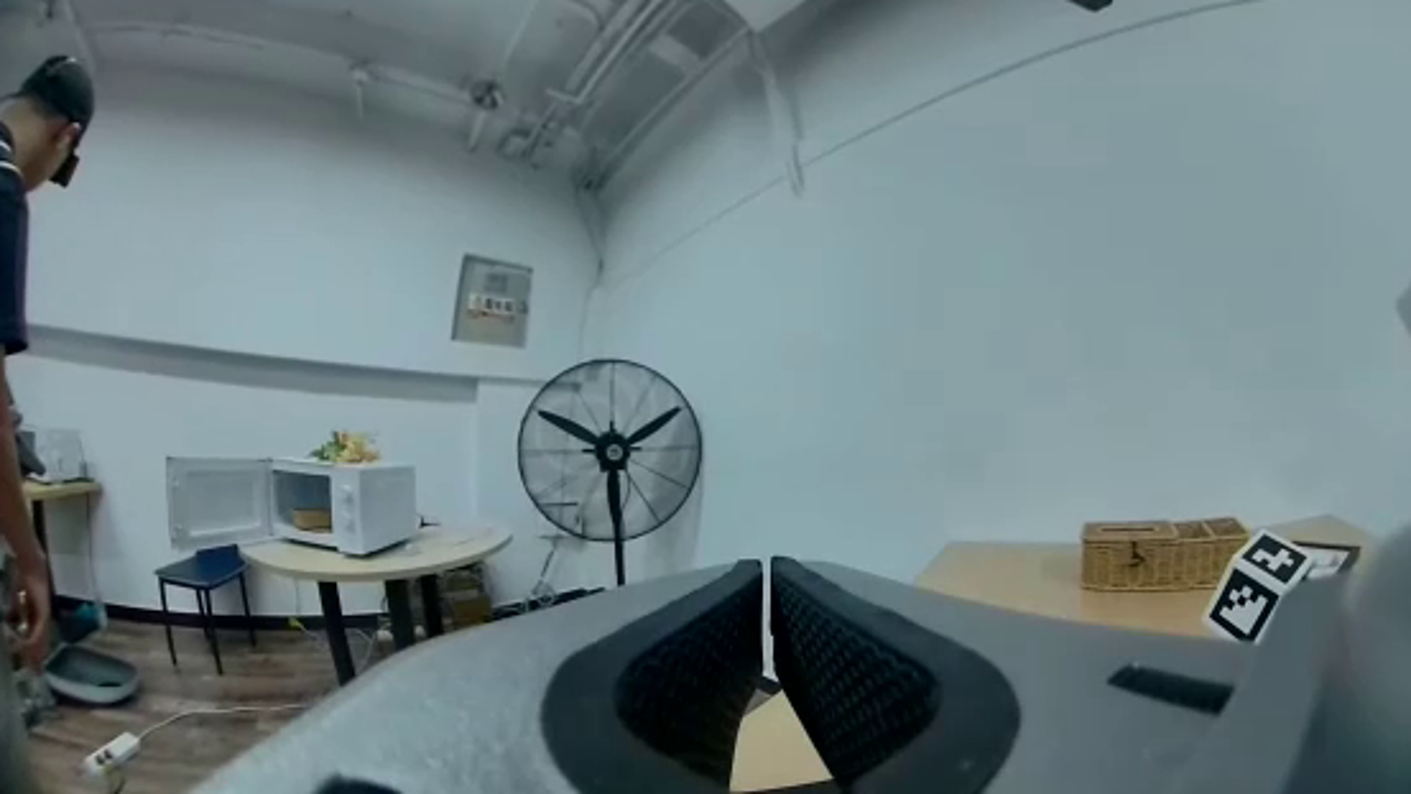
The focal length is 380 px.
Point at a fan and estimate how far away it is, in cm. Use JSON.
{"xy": [605, 440], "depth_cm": 150.8}
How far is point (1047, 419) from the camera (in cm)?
80.2
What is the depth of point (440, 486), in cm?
180.5
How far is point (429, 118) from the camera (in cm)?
176.1
